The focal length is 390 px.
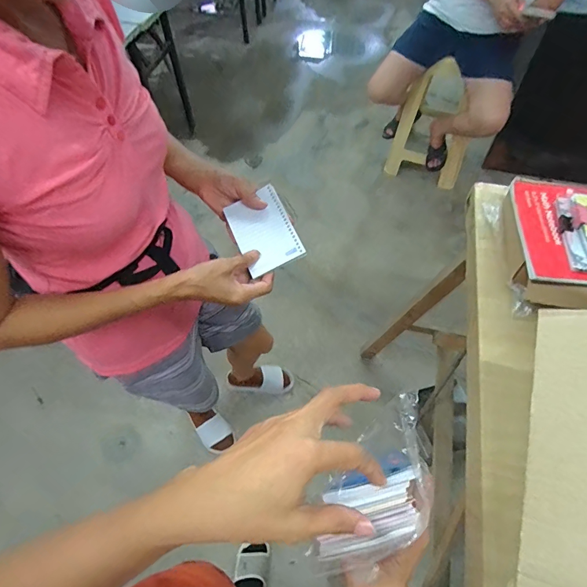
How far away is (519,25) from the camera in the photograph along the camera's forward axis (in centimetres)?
148.1

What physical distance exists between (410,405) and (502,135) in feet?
5.706

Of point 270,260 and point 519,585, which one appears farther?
point 270,260

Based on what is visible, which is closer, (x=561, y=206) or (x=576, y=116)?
(x=561, y=206)

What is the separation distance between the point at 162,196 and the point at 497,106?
154.9 cm

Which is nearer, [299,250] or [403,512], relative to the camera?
[403,512]

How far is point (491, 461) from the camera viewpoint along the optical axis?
0.554m

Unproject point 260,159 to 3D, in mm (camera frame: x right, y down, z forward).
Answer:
(-234, -943, 2754)

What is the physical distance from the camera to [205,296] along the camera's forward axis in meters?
0.494

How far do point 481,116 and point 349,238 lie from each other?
80.6cm

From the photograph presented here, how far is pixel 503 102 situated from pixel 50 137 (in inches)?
67.84

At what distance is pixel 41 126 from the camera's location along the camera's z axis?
375 mm

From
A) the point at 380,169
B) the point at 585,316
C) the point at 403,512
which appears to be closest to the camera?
the point at 403,512

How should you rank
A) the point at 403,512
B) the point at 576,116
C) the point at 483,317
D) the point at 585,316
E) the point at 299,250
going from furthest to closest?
1. the point at 576,116
2. the point at 483,317
3. the point at 299,250
4. the point at 585,316
5. the point at 403,512

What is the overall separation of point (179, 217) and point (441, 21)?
67.47 inches

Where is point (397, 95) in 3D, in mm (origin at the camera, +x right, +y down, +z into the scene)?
(519, -989, 1954)

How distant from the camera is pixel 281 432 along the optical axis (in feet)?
0.896

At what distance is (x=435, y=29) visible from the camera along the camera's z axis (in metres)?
1.751

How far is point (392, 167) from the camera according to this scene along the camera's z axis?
7.714 feet

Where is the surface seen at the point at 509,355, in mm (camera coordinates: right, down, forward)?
(354, 101, 640)

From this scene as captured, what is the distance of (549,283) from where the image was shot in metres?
0.637

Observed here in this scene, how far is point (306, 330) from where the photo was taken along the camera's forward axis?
5.758ft

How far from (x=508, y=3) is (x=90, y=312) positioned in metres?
1.795
